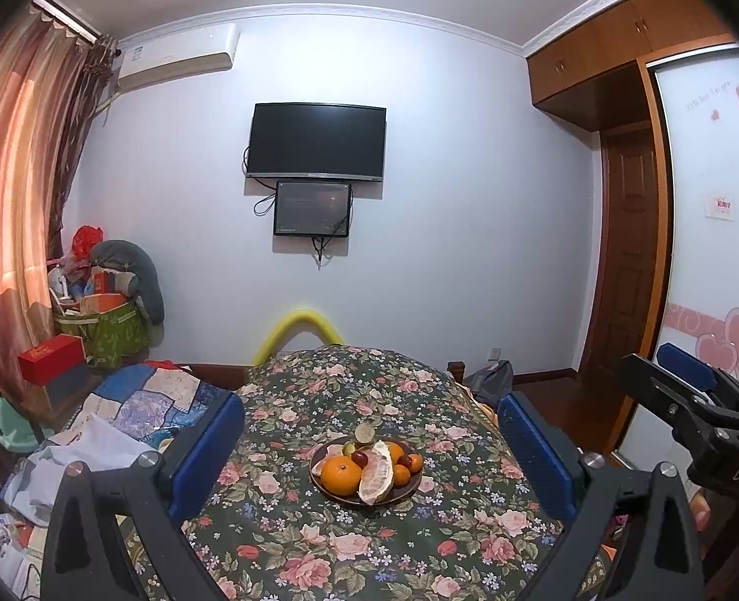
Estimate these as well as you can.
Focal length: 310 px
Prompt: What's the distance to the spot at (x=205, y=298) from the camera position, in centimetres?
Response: 160.3 cm

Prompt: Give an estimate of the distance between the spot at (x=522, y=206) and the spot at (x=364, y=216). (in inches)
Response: 41.6 in

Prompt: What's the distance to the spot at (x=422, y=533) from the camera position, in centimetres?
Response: 34.3 cm

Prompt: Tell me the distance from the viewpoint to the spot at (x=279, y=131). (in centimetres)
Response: 141.7 cm

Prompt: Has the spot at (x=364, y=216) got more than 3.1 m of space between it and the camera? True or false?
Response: false

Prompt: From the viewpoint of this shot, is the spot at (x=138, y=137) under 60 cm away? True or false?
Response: false

